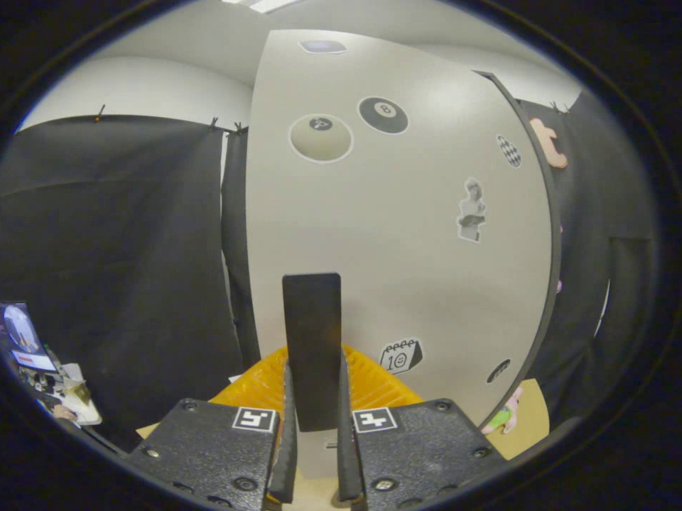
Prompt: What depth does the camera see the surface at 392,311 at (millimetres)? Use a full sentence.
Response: The camera sees the surface at 392,311 at a depth of 171 millimetres.

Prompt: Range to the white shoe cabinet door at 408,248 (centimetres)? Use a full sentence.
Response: In this image, the depth of the white shoe cabinet door at 408,248 is roughly 17.4 centimetres.

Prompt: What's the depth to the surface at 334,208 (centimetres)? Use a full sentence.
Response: The camera sees the surface at 334,208 at a depth of 15.8 centimetres.

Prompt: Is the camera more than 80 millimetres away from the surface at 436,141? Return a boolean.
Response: true

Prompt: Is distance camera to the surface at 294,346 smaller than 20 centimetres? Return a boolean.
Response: true

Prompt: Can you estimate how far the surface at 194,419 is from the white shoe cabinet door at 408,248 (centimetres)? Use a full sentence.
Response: The estimated distance from the surface at 194,419 to the white shoe cabinet door at 408,248 is 17.7 centimetres.

